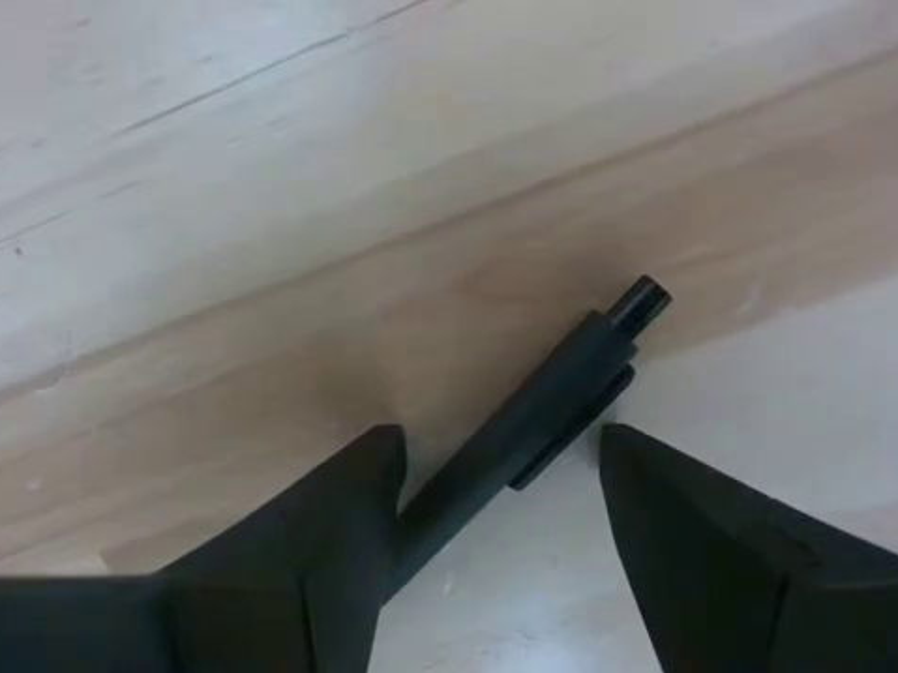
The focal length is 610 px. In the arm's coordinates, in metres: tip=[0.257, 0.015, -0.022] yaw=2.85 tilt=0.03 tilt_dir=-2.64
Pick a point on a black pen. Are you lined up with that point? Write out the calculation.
Black pen: pixel (559, 413)
Where the gripper would land: (499, 444)
Error right in the picture ~ 0.009 m
Error up in the picture ~ 0.010 m
Picture right, in the arm's axes = (cos(yaw), sin(yaw)) = (cos(2.85), sin(2.85)) = (-0.958, 0.287)
Picture up, in the arm's axes = (-sin(yaw), cos(yaw)) = (-0.287, -0.958)
Move = error right * picture right + error up * picture up = 0.009 * (-0.958, 0.287) + 0.010 * (-0.287, -0.958) = (-0.011, -0.007) m
New position = tip + move = (0.257, 0.015) + (-0.011, -0.007) = (0.246, 0.008) m
Length of the move = sqrt((-0.011)**2 + (-0.007)**2) = 0.013 m
Lined up (within 0.02 m)? 0.013 < 0.02, so yes
